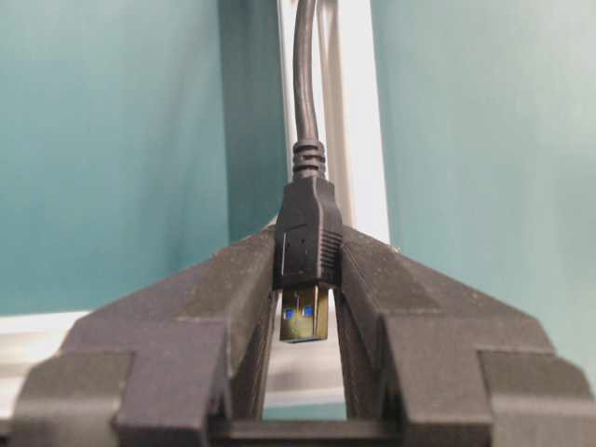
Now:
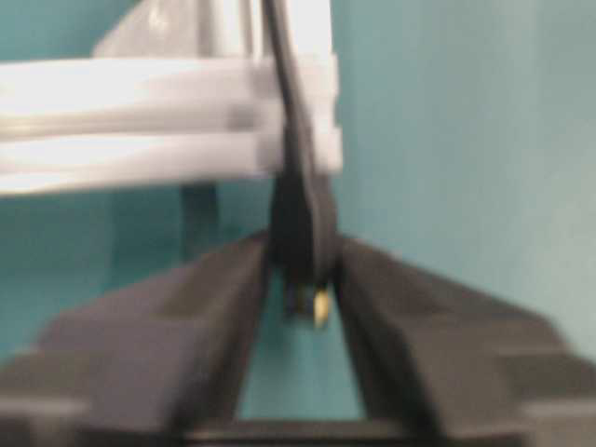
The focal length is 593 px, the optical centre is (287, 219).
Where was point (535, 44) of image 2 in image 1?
[558, 265]
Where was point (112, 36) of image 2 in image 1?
hidden
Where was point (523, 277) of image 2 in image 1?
out of view
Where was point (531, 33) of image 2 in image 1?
[554, 256]
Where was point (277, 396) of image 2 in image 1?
out of view
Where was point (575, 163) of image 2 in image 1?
out of view
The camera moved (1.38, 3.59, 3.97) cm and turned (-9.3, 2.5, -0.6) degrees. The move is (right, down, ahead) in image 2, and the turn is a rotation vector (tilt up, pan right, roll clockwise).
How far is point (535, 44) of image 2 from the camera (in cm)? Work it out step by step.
In image 1: (558, 265)
Lens distortion: small
With the camera's turn undone = (558, 265) rotated by (9.3, -2.5, 0.6) degrees = (527, 171)
Shift in y = 171 - 44 = 127 px
Pixels from centre = 171 - 219 = -48 px
Depth = (focal length * move down - pixels from centre * move ahead) / shift = (593 * 3.59 - (-48) * 3.97) / 127 = (2128.87 - (-190.56)) / 127 = 2319.43 / 127 = 18.3 cm
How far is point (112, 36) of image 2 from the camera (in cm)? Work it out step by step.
In image 1: hidden, so can't triangulate
Estimated depth: about 14.6 cm
